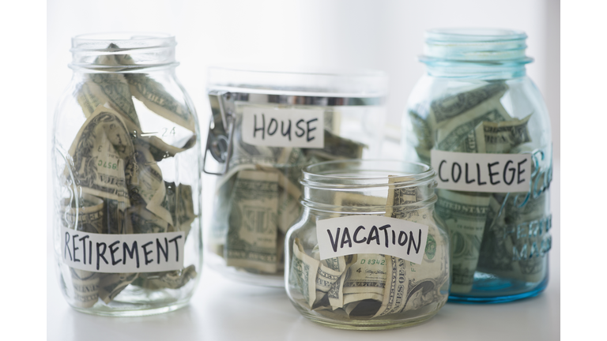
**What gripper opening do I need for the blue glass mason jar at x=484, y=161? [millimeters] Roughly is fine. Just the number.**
92

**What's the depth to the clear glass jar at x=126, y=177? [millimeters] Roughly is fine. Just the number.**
544

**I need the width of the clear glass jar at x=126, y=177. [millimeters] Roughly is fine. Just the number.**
88

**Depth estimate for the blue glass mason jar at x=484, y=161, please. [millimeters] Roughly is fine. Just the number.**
562

